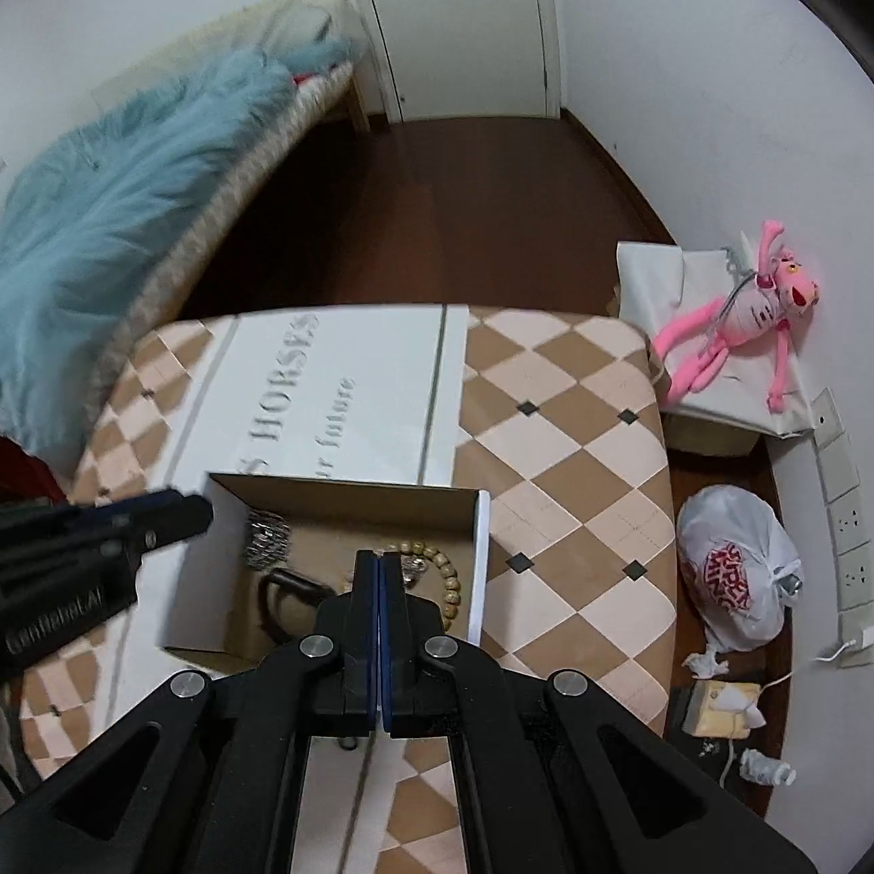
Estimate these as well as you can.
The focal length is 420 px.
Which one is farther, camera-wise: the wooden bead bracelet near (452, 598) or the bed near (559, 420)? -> bed
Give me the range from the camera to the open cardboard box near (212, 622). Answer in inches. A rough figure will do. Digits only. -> 10
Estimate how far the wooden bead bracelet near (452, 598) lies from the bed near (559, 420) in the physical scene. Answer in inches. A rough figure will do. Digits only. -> 6
